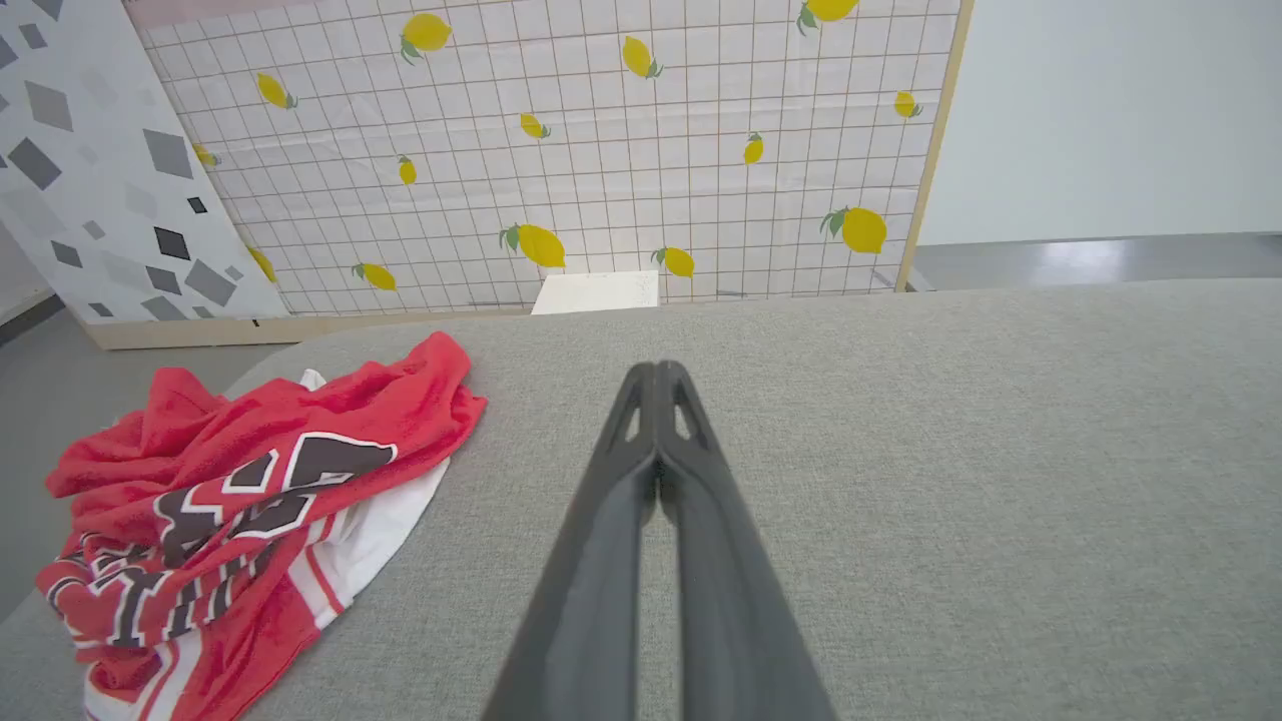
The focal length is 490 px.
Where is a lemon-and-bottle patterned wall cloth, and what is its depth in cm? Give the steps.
Location: (461, 148)
Edges: (199, 157), (924, 157)
Apparent size = 924 - 199 = 725 px
Actual size ≈ 123.8 cm
Depth = focal length · actual size / apparent size = 490 · 123.8 / 725 = 83.7 cm
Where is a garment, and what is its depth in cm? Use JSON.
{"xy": [228, 544], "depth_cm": 19.1}
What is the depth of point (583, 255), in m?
0.917
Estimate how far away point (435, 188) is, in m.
0.848
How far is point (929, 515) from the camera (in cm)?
23.1
